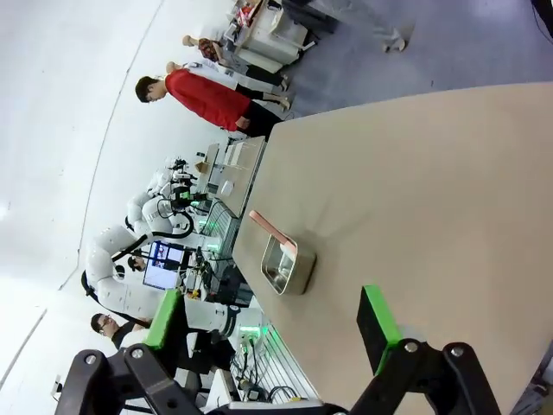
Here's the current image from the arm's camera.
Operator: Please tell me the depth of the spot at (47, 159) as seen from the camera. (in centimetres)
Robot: Around 400.3 cm.
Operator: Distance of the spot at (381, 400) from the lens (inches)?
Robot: Its depth is about 2.9 in.
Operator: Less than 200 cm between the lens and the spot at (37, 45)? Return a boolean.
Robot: False
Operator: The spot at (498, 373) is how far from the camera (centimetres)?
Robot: 25.9 cm.
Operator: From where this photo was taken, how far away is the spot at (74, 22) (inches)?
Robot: That's 145.7 in.
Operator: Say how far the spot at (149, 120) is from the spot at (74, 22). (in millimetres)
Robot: Just about 2306 mm.
